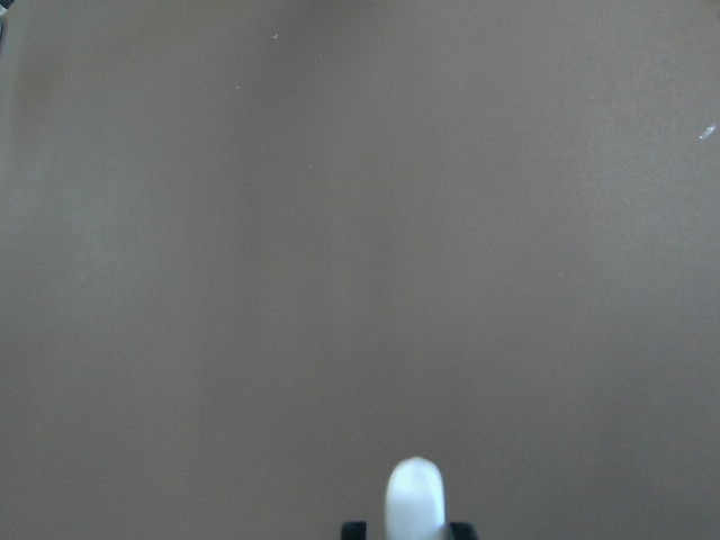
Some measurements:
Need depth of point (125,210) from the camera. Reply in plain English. It's 13.1 inches away.
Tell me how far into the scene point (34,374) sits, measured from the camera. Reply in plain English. I'd estimate 12.0 inches.
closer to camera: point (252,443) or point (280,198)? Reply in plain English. It looks like point (252,443) is nearer.
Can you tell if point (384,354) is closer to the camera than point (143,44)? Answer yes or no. Yes
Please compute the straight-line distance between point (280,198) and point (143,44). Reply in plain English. About 7.8 inches.
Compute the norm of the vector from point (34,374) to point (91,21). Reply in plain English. Looks like 11.5 inches.
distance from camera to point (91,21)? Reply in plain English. It's 16.8 inches away.
